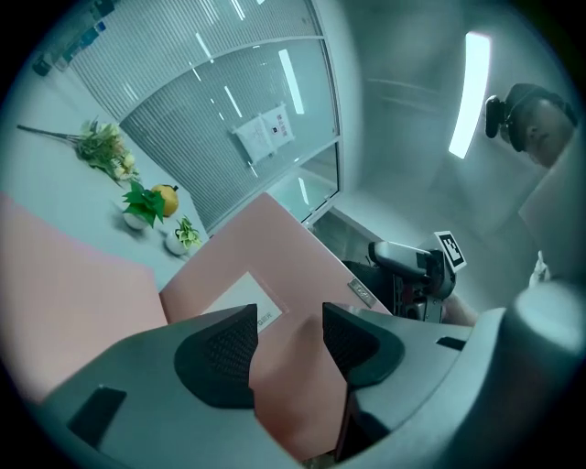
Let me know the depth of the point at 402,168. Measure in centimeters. 183
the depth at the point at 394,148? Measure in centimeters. 170
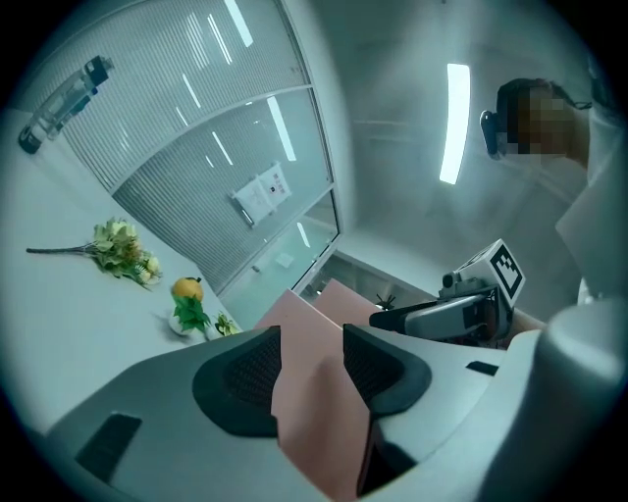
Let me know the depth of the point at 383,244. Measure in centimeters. 238
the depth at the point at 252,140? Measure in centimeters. 89
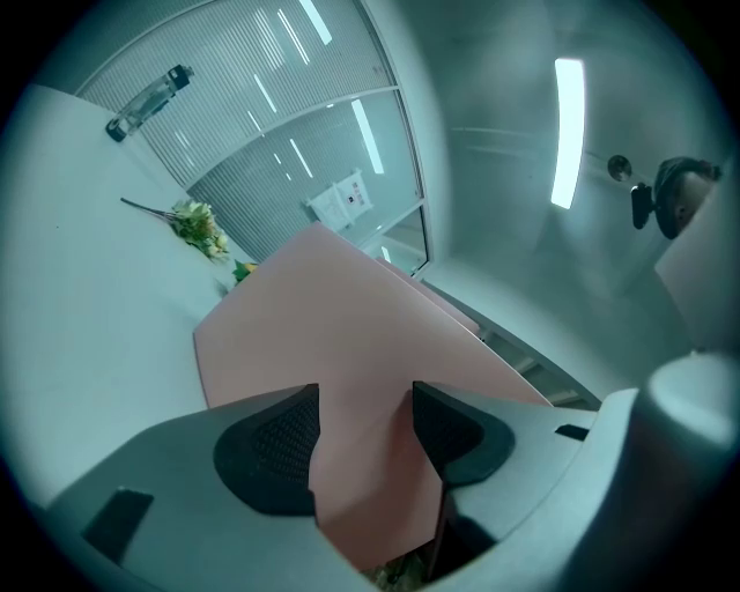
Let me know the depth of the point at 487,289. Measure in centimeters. 206
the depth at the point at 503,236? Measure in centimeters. 204
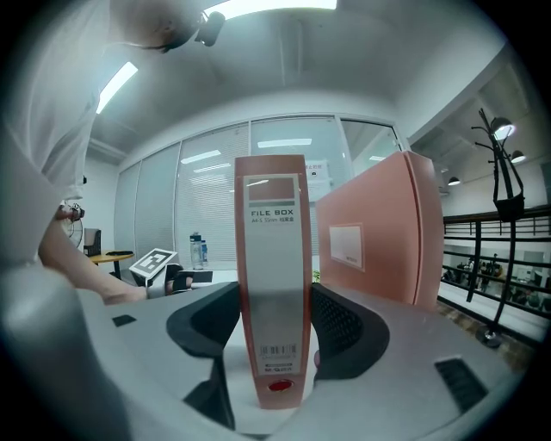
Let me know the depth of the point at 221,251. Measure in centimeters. 138
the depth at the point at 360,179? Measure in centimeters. 14
